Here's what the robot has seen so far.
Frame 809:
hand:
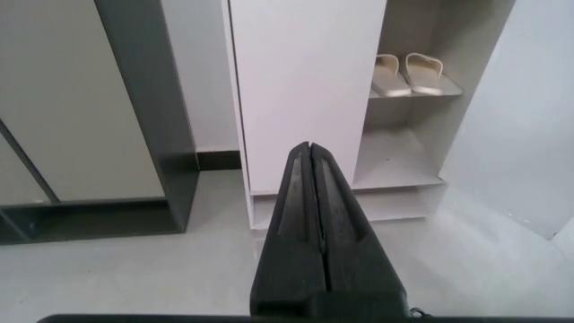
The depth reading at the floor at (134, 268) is 737 millimetres.
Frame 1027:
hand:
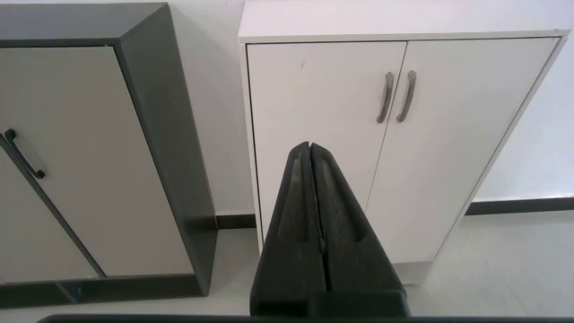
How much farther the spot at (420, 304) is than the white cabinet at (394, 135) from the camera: 355 millimetres.
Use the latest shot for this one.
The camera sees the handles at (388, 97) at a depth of 500 millimetres.
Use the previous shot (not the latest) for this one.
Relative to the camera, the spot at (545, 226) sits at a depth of 598 millimetres.
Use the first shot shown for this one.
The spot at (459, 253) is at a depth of 756 millimetres.
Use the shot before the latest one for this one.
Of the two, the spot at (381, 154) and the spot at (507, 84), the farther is the spot at (381, 154).
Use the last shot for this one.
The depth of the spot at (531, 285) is 960 millimetres.
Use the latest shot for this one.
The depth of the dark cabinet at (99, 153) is 553 millimetres.
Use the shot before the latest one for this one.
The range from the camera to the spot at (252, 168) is 663 millimetres.
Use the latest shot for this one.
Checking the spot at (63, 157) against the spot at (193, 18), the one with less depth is the spot at (63, 157).
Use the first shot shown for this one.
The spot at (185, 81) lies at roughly 808 millimetres from the camera.
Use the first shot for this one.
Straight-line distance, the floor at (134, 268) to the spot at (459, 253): 819 millimetres.
